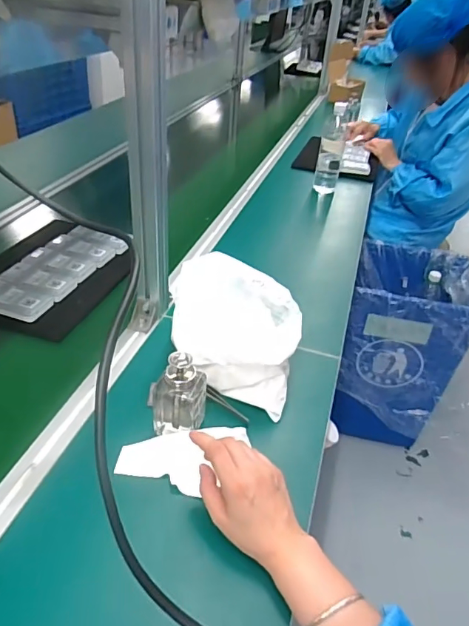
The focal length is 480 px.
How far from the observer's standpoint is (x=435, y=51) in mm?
1217

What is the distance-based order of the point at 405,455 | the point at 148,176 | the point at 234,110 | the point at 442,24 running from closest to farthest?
1. the point at 148,176
2. the point at 442,24
3. the point at 405,455
4. the point at 234,110

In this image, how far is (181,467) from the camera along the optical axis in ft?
1.847

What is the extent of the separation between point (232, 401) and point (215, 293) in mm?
160

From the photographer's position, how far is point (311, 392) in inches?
27.40

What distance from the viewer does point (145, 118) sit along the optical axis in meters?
0.610

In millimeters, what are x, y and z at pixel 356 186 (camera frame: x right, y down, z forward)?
(333, -345, 1309)

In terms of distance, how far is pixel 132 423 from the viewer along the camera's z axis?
24.58 inches

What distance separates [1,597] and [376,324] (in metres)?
1.058

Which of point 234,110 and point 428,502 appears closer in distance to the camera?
point 428,502

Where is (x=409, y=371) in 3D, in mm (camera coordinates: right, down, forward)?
(488, 162, 1343)

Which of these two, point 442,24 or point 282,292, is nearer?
point 282,292

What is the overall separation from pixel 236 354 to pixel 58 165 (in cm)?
121.9

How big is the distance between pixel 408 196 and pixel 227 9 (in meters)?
0.710

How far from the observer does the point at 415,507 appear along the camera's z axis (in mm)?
1554

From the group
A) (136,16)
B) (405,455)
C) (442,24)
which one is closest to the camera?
(136,16)

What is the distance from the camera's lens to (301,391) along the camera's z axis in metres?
0.700

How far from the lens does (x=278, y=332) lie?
683mm

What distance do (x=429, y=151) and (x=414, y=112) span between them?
154mm

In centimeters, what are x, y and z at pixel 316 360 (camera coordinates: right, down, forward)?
(12.1, 7.1, 71.2)

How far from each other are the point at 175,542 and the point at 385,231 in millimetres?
1257

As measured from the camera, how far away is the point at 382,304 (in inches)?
47.94

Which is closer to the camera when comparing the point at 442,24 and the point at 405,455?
the point at 442,24
